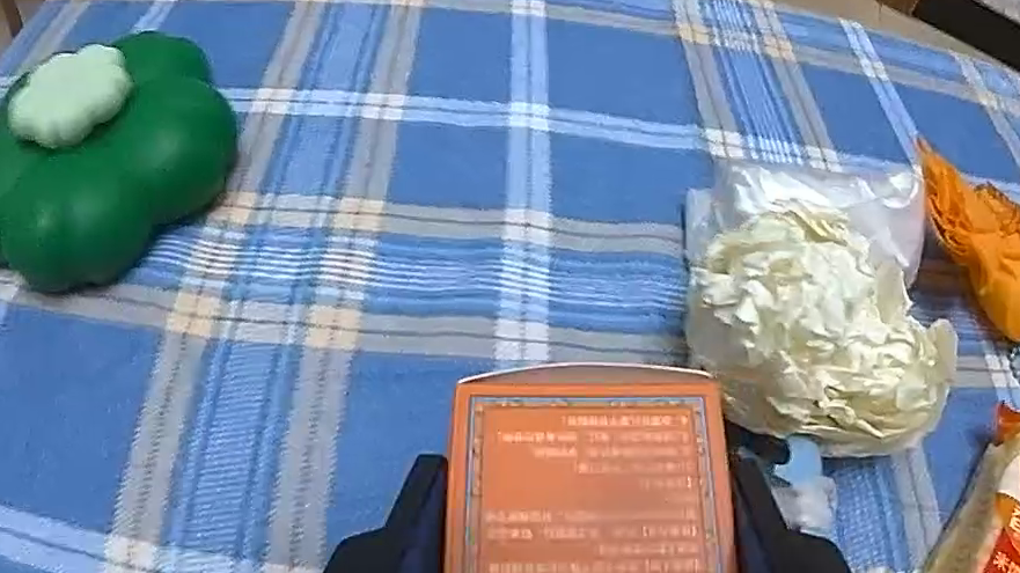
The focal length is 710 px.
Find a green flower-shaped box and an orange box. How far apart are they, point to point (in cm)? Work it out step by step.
Green flower-shaped box: pixel (73, 213), depth ~ 14.5 cm
Orange box: pixel (588, 521), depth ~ 9.9 cm
Difference in the image plane ~ 14.2 cm
Depth difference = 14.5 - 9.9 = 4.6 cm
Distance = sqrt(difference in the image plane**2 + depth difference**2) = sqrt(14.2**2 + 4.6**2) = 14.9 cm
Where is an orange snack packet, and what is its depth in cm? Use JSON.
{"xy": [993, 240], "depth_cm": 19.3}
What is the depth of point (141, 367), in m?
0.15
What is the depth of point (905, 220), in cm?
19.1
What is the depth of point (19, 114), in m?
0.14
